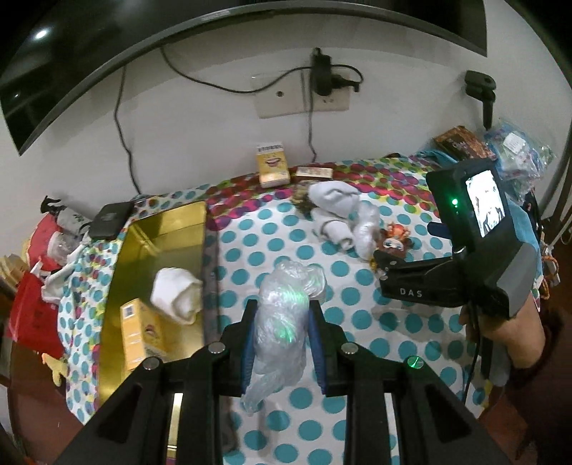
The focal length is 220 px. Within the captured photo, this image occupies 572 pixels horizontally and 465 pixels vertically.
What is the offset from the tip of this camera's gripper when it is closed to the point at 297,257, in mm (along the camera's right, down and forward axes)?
(21, -21, 163)

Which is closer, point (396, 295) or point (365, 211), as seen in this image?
point (396, 295)

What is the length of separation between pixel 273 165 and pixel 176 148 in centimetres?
19.8

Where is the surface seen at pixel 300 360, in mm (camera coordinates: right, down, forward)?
(10, 66, 115)

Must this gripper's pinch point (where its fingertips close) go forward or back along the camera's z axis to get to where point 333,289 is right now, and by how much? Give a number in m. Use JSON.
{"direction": "forward", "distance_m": 0.126}

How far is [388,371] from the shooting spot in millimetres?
64

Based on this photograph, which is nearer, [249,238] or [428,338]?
[428,338]

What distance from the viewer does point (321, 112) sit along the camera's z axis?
0.347 meters

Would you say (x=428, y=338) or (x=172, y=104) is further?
(x=172, y=104)

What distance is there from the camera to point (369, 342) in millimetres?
210

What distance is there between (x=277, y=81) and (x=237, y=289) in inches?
13.22

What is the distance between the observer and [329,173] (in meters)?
0.355

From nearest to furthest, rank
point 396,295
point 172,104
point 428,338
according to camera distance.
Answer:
point 396,295 < point 428,338 < point 172,104

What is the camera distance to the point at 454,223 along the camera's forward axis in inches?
4.55

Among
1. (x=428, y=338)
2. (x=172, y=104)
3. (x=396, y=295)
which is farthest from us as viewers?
(x=172, y=104)

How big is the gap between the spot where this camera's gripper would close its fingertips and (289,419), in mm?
144

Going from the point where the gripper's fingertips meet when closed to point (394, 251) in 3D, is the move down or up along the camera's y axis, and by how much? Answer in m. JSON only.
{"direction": "up", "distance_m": 0.029}

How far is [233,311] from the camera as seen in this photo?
0.254 m

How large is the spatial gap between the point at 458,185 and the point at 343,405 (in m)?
0.217

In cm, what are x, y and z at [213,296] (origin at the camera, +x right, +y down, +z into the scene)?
(-8.0, 5.8, 24.3)

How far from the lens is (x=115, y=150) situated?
1.073ft

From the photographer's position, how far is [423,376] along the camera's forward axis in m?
0.054

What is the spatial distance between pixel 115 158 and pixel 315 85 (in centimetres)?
41.9

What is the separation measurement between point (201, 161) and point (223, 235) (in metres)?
0.181

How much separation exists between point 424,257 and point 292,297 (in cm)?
24.6

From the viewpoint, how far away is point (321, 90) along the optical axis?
27.1 cm

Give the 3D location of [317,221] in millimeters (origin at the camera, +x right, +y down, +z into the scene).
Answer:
(47, -33, 289)
